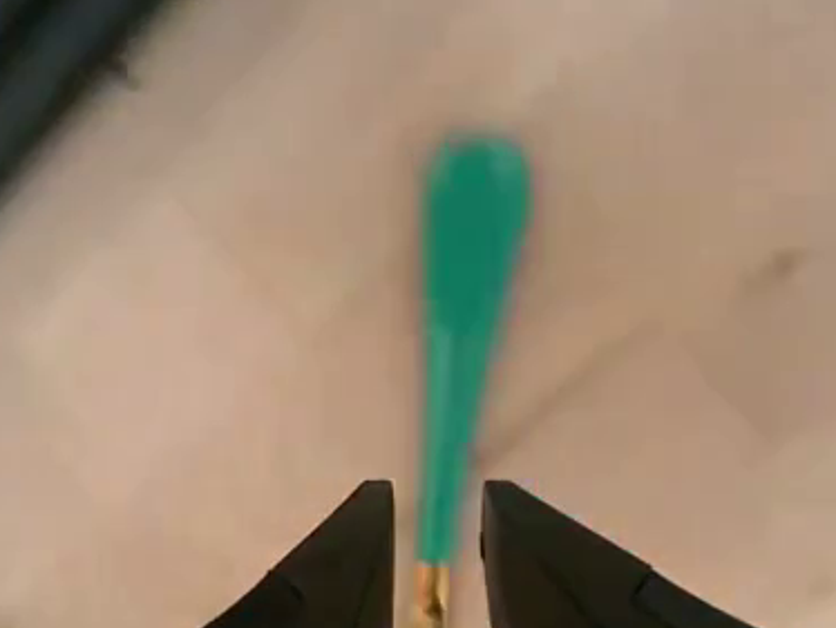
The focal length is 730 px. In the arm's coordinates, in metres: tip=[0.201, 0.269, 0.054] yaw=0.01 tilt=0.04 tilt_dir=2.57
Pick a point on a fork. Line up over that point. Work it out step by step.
Fork: pixel (459, 334)
Going straight down, the gripper lands at: (438, 391)
Gap right in the picture ≈ 0.004 m
Gap up in the picture ≈ 0.014 m
Picture right, in the arm's axes = (cos(yaw), sin(yaw)) = (cos(0.01), sin(0.01)) = (1.000, 0.010)
Picture up, in the arm's axes = (-sin(yaw), cos(yaw)) = (-0.010, 1.000)
Move = gap right × picture right + gap up × picture up = 0.004 × (1.000, 0.010) + 0.014 × (-0.010, 1.000) = (0.004, 0.014) m
Target = tip + move = (0.201, 0.269) + (0.004, 0.014) = (0.205, 0.283) m
Distance to move = √(0.004² + 0.014²) = 0.015 m
Already lined up (within 0.02 m)? 0.015 < 0.02, so yes
